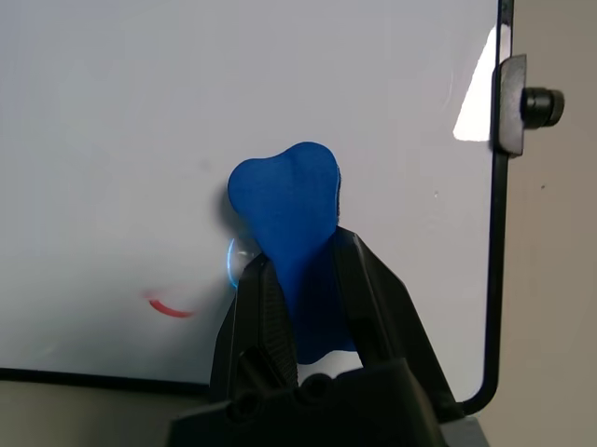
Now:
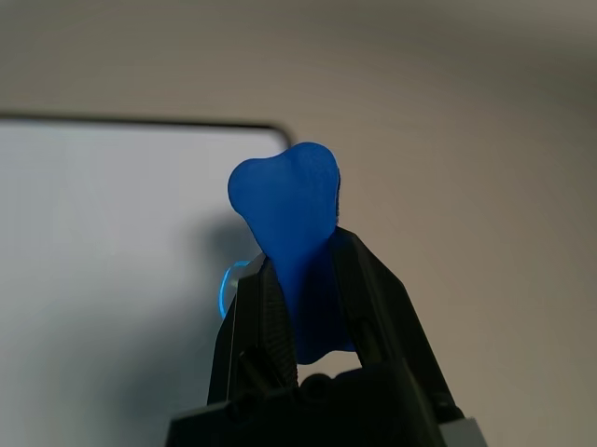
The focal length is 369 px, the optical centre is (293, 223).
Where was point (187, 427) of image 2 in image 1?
on the gripper
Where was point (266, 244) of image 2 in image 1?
moved
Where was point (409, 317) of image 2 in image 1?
on the gripper
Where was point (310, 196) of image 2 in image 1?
moved
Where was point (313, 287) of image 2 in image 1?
moved
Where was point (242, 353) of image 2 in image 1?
on the gripper
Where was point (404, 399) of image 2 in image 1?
on the gripper
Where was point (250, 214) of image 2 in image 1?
moved
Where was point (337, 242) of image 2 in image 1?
on the gripper
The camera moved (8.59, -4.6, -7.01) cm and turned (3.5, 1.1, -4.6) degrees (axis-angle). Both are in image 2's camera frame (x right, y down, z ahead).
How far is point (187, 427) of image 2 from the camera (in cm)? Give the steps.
In image 1: it moves with the camera, so can't triangulate
Depth ~ 7.0 cm
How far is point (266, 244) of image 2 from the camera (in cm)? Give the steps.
In image 1: it moved, so can't triangulate
Depth ~ 13.4 cm
